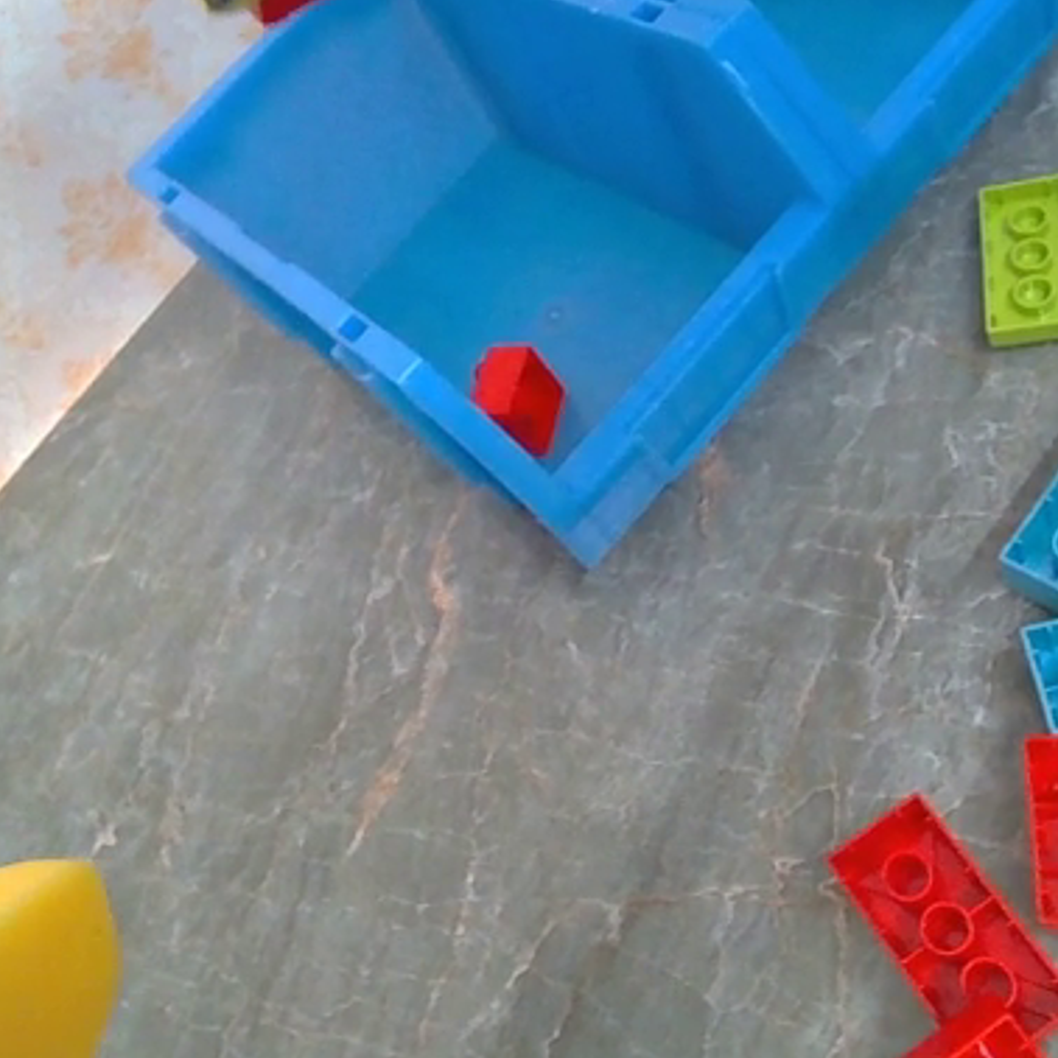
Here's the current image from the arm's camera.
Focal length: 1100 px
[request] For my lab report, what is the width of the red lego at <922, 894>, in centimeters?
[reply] Around 3.1 centimeters across.
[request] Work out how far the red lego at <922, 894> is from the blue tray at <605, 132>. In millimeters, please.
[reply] 307 millimeters or so.
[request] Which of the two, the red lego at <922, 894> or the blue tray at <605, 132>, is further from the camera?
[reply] the blue tray
